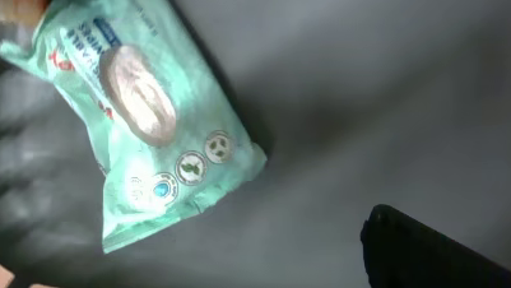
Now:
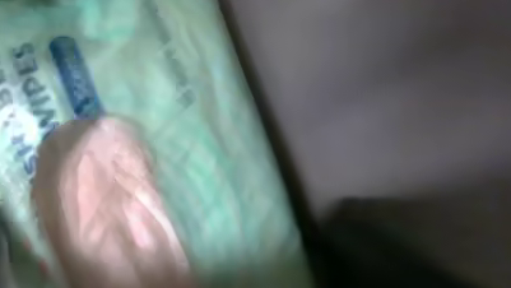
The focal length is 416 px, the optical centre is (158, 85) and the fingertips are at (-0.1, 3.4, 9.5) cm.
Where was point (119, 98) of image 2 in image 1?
[126, 37]
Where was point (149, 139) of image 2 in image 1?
[142, 52]
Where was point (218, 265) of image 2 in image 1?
[182, 100]
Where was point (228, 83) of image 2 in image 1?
[172, 24]
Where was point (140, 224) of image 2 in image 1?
[144, 88]
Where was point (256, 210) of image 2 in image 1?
[194, 75]
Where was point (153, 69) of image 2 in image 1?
[137, 23]
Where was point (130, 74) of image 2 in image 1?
[128, 26]
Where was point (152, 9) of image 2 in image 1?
out of view
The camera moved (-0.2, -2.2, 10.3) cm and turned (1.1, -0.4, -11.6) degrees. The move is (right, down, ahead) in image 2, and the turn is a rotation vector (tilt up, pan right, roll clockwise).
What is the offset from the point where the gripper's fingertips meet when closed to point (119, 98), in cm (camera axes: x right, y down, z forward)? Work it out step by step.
In image 1: (126, 37)
Lens distortion: small
Corrected for the turn = (126, 37) rotated by (-1.1, 0.4, 11.6) degrees = (138, 40)
Shift in y = 40 - 98 = -58 px
Pixels from centre = 40 - 85 = -45 px
Depth = (focal length · move down - pixels from centre · move ahead) / shift = (416 · (-2.2) - (-45) · 10.3) / (-58) = (-915.2 - (-463.5)) / (-58) = -451.7 / (-58) = 7.8 cm
Right of the camera = (x - centre x) · depth / focal length = (119 - 158) · 7.8 / 416 = -0.7 cm
Down from the camera = (y - centre y) · depth / focal length = (98 - 85) · 7.8 / 416 = 0.2 cm
From the fingertips = (right, down, depth) - fingertips = (-0.7, 0.2, 7.8) - (-0.1, 3.4, 9.5) = (-0.6, -3.2, -1.7) cm
Between the fingers? no
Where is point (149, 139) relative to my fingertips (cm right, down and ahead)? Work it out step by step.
In image 1: (142, 52)
Lens distortion: small
Corrected for the turn = (142, 52) rotated by (-1.1, 0.4, 11.6) degrees = (151, 58)
Shift in y = 58 - 139 = -81 px
Pixels from centre = 58 - 85 = -27 px
Depth = (focal length · move down - pixels from centre · move ahead) / shift = (416 · (-2.2) - (-27) · 10.3) / (-81) = (-915.2 - (-278.1)) / (-81) = -637.1 / (-81) = 7.9 cm
Right of the camera = (x - centre x) · depth / focal length = (149 - 158) · 7.9 / 416 = -0.2 cm
Down from the camera = (y - centre y) · depth / focal length = (139 - 85) · 7.9 / 416 = 1.0 cm
From the fingertips = (right, down, depth) - fingertips = (-0.2, 1.0, 7.9) - (-0.1, 3.4, 9.5) = (-0.1, -2.4, -1.6) cm
Between the fingers? no
